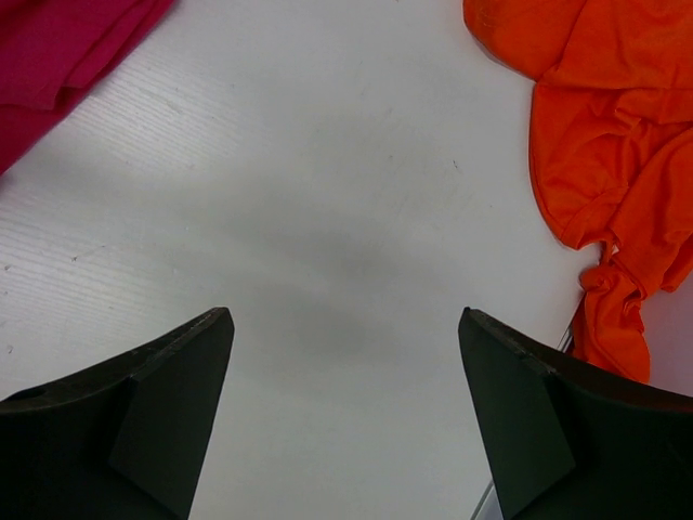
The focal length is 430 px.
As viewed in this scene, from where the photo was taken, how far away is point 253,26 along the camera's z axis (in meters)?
0.26

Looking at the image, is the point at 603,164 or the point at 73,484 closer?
the point at 73,484

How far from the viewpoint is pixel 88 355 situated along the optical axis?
27.0 cm

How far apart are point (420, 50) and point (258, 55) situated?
114mm

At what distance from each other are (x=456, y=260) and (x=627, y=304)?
0.17 meters

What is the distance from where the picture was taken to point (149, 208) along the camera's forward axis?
0.26m

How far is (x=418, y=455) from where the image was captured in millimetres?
365

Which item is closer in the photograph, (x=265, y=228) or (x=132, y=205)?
(x=132, y=205)

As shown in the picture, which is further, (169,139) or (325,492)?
(325,492)

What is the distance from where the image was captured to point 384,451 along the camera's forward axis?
354 mm

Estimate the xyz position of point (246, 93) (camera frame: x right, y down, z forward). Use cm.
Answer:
(-6.1, -10.4, 26.9)

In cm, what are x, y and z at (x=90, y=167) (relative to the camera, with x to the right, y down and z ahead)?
(-14.9, -5.4, 25.0)

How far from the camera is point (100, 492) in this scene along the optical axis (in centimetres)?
7.2

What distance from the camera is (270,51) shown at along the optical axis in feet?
0.88

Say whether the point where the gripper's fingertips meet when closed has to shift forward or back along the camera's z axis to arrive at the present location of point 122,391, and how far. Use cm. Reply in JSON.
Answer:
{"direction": "back", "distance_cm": 6.9}

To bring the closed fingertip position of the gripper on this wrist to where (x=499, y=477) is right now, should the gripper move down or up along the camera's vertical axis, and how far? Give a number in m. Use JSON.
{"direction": "down", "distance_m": 0.036}

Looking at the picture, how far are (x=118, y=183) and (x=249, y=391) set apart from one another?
165 mm

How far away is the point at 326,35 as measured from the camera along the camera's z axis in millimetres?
277

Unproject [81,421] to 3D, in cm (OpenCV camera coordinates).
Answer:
(-4.2, 2.6, 6.7)

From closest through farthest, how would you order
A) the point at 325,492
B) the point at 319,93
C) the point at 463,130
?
the point at 319,93, the point at 463,130, the point at 325,492

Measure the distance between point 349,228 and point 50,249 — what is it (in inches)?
7.41

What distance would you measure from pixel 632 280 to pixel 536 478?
1.128 ft

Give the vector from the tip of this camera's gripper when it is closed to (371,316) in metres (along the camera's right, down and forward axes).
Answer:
(0.022, 0.024, 0.177)

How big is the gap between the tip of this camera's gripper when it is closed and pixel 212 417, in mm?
52

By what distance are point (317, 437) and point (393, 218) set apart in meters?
0.18

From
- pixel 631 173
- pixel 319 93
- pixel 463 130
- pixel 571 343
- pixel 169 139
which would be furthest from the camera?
pixel 571 343

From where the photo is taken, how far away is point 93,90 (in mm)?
243
